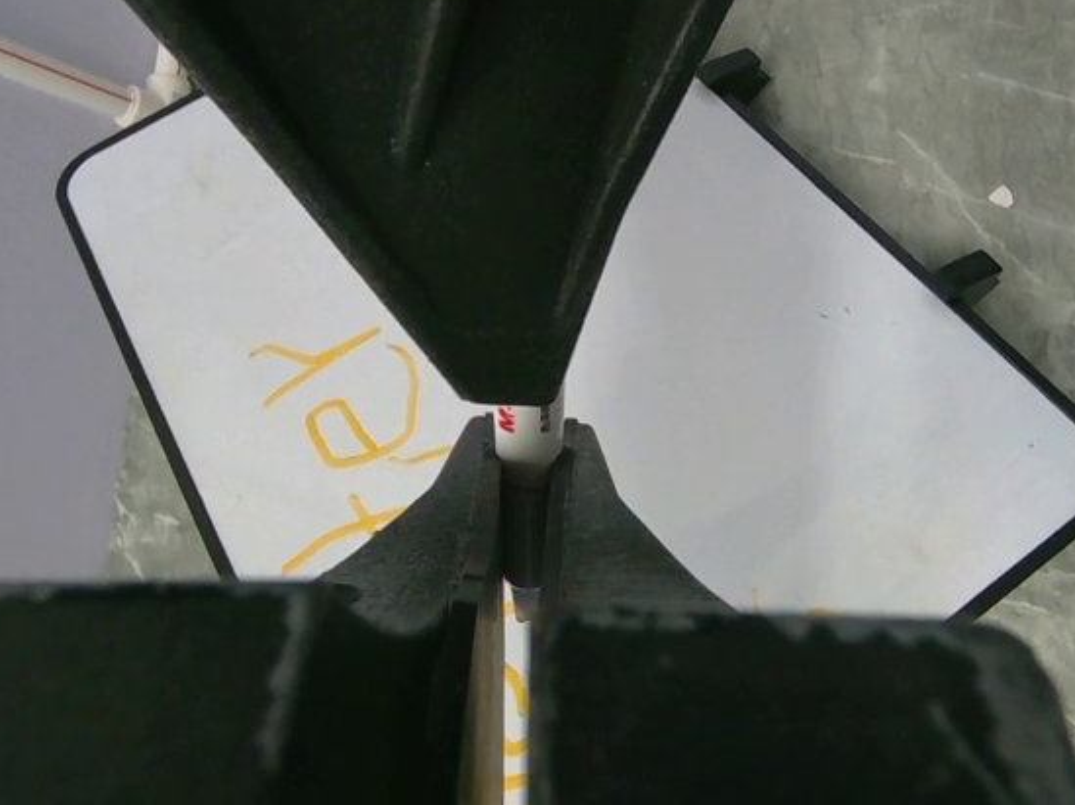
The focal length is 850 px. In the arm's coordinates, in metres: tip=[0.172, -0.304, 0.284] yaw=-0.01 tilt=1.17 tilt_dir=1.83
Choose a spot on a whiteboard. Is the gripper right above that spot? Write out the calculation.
Whiteboard: pixel (858, 467)
Where the gripper would land: (834, 484)
Error right in the picture ~ 0.007 m
Error up in the picture ~ 0.007 m
Picture right, in the arm's axes = (cos(yaw), sin(yaw)) = (cos(-0.01), sin(-0.01)) = (1.000, -0.010)
Picture up, in the arm's axes = (-sin(yaw), cos(yaw)) = (0.010, 1.000)
Move = error right * picture right + error up * picture up = 0.007 * (1.000, -0.010) + 0.007 * (0.010, 1.000) = (0.007, 0.007) m
Goal = tip + move = (0.172, -0.304) + (0.007, 0.007) = (0.179, -0.297) m
Distance to move = sqrt(0.007**2 + 0.007**2) = 0.010 m
Lined up (within 0.02 m)? 0.010 < 0.02, so yes
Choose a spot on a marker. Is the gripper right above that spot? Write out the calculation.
Marker: pixel (525, 424)
Where the gripper would land: (834, 484)
Error right in the picture ~ 0.018 m (as if seen from straight overhead; perspective puts the point's pixel left of the landing spot)
Error up in the picture ~ -0.001 m
Picture right, in the arm's axes = (cos(yaw), sin(yaw)) = (cos(-0.01), sin(-0.01)) = (1.000, -0.010)
Picture up, in the arm's axes = (-sin(yaw), cos(yaw)) = (0.010, 1.000)
Move = error right * picture right + error up * picture up = 0.018 * (1.000, -0.010) + (-0.001) * (0.010, 1.000) = (0.018, -0.001) m
Goal = tip + move = (0.172, -0.304) + (0.018, -0.001) = (0.190, -0.305) m
Distance to move = sqrt(0.018**2 + (-0.001)**2) = 0.018 m
Lined up (within 0.02 m)? 0.018 < 0.02, so yes
